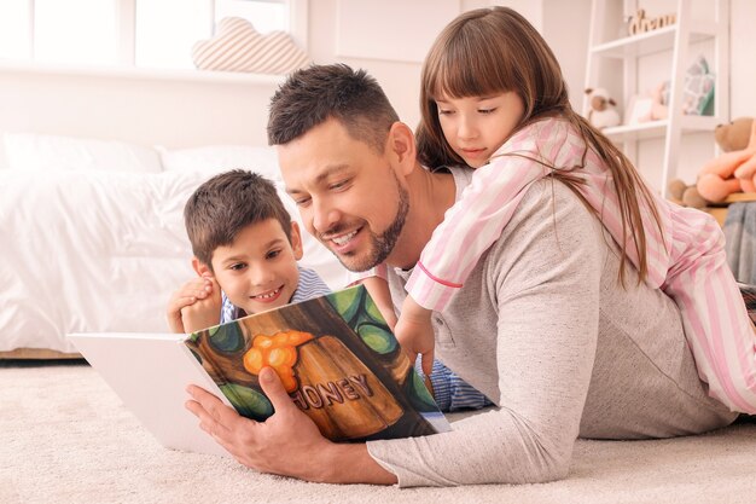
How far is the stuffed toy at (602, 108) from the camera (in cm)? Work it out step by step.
Edges: (601, 88), (601, 129)
True size: about 20.3 cm
Size in the image = 129 - 88 = 41 px
Focal length: about 860 px
Distance = focal length * true size / size in the image = 860 * 20.3 / 41 = 425.8 cm
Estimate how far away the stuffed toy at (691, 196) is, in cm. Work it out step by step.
Edges: (667, 190), (709, 203)
True size: about 16.2 cm
Size in the image = sqrt((709 - 667)^2 + (203 - 190)^2) = 44 px
Distance = focal length * true size / size in the image = 860 * 16.2 / 44 = 316.6 cm
